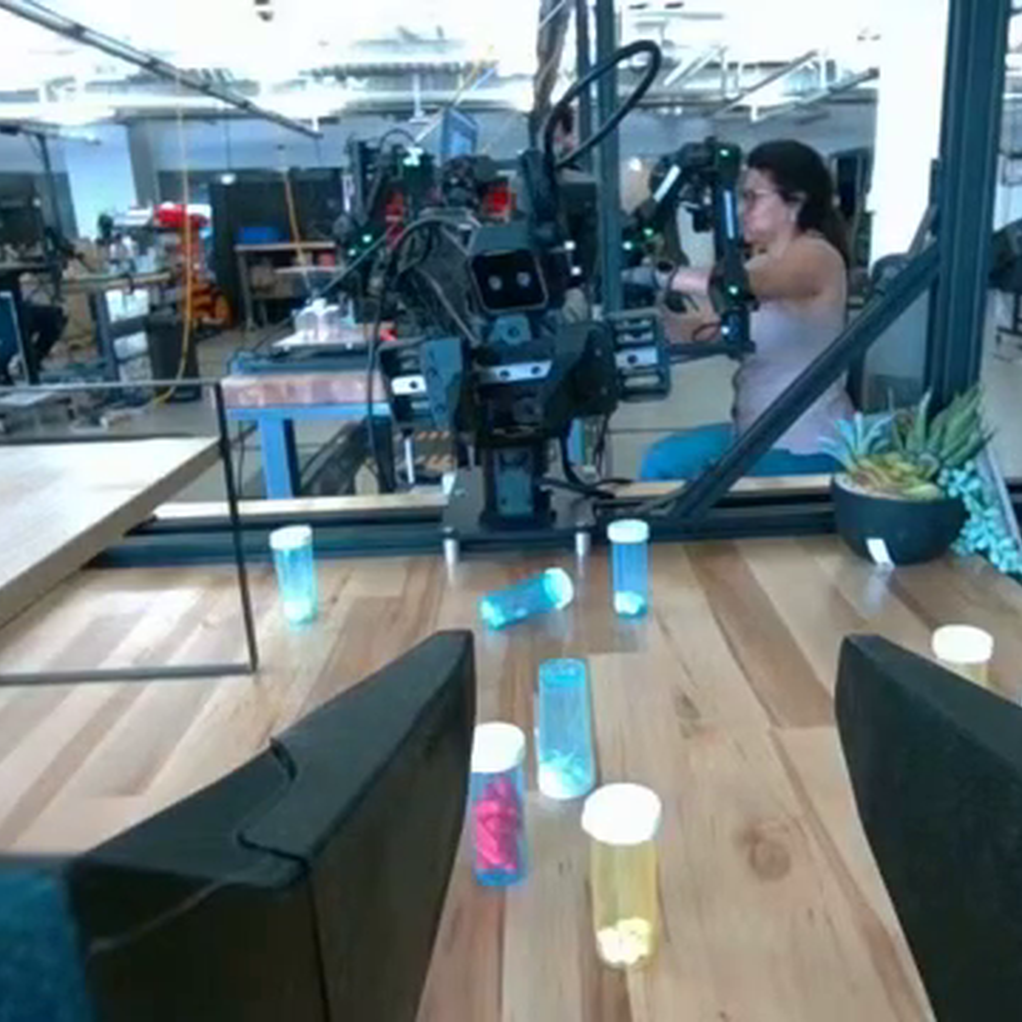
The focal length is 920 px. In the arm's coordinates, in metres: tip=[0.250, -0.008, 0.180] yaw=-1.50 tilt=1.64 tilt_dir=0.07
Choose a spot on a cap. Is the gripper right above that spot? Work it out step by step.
Cap: pixel (620, 819)
Spot straight below the gripper: below the picture
Offset right in the picture ≈ -0.006 m
Offset up in the picture ≈ 0.176 m
Picture right, in the arm's axes = (cos(yaw), sin(yaw)) = (cos(-1.50), sin(-1.50)) = (0.071, -0.997)
Picture up, in the arm's axes = (-sin(yaw), cos(yaw)) = (0.997, 0.071)
Move = offset right × picture right + offset up × picture up = -0.006 × (0.071, -0.997) + 0.176 × (0.997, 0.071) = (0.175, 0.018) m
New position = tip + move = (0.250, -0.008) + (0.175, 0.018) = (0.425, 0.010) m
Distance to move = √(0.175² + 0.018²) = 0.176 m
Lined up (within 0.02 m)? 0.176 ≥ 0.02, so no
